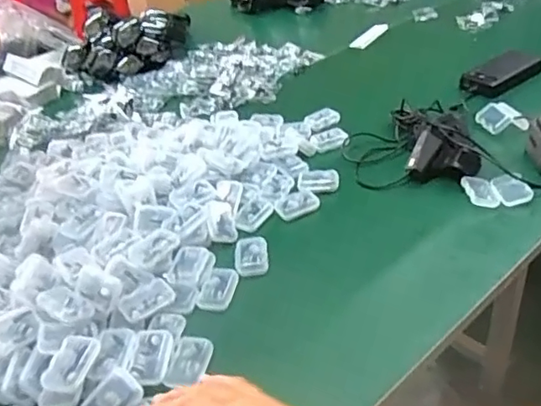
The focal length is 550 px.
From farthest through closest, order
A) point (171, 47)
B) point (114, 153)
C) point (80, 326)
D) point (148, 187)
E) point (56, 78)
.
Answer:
point (171, 47) > point (56, 78) > point (114, 153) > point (148, 187) > point (80, 326)

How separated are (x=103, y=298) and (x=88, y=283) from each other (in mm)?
26

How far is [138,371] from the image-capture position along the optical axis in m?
0.50

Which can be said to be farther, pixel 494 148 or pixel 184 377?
pixel 494 148

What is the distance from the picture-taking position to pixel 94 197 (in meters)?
0.69

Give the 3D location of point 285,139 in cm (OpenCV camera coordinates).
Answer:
(2.3, -9.4, 81.8)

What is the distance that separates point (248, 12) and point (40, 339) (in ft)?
3.50

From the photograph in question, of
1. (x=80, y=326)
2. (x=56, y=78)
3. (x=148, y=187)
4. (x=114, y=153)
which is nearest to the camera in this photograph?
(x=80, y=326)

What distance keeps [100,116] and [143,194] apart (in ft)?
1.12

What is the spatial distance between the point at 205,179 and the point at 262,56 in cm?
47.3

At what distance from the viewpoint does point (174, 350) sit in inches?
21.32

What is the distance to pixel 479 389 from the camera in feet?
3.82

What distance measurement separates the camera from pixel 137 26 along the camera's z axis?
1.12 meters

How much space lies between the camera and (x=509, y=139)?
803mm

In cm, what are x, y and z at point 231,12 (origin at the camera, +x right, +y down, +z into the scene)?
(-10.5, -51.7, 148.5)

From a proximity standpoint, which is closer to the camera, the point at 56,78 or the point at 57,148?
the point at 57,148

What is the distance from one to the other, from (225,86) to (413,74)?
1.428 feet

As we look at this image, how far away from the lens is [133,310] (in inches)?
22.13

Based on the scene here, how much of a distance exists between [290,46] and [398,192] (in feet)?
1.69

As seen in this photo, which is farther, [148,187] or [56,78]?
[56,78]

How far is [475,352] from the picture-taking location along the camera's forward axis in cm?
119.0

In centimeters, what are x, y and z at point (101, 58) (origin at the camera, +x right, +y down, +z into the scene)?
(-35.1, -30.0, 113.5)

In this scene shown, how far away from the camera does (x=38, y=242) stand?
65.3 centimetres
